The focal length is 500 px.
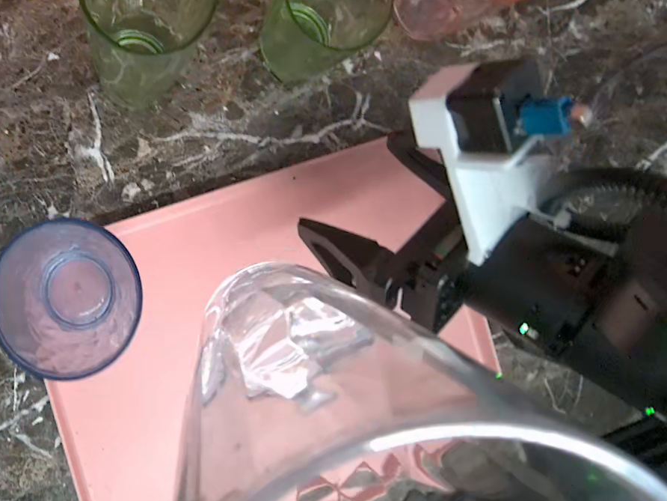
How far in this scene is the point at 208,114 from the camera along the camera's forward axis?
16.75 inches

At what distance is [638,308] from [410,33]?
34.2 centimetres

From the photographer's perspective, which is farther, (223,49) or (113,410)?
(223,49)

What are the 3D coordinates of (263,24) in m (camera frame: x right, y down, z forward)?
(-0.059, -0.173, 0.416)

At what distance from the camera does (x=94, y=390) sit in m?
0.371

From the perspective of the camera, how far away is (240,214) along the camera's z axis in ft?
1.415

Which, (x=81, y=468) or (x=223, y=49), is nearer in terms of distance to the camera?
(x=81, y=468)

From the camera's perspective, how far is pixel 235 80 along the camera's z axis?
437 mm

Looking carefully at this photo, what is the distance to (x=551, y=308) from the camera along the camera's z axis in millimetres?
295

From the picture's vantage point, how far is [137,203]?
396 millimetres

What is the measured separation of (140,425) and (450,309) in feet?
0.812

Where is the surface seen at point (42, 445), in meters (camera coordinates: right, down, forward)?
(-0.228, 0.147, 0.355)

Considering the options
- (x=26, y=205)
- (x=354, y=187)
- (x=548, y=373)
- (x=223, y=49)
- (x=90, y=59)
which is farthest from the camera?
(x=548, y=373)

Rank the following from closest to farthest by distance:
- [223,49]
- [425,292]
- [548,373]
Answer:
[425,292]
[223,49]
[548,373]

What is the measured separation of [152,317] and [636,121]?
0.508m

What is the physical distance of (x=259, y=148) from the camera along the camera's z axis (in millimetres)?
444

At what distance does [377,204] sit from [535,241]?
0.196 metres

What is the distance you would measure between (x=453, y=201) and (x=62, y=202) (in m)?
0.284

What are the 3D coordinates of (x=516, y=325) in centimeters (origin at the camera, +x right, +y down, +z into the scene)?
(8.9, 3.7, 30.9)

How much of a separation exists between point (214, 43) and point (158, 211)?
148mm

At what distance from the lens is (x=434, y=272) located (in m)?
0.300

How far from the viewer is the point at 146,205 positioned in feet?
1.309

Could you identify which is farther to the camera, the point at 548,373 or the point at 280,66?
the point at 548,373
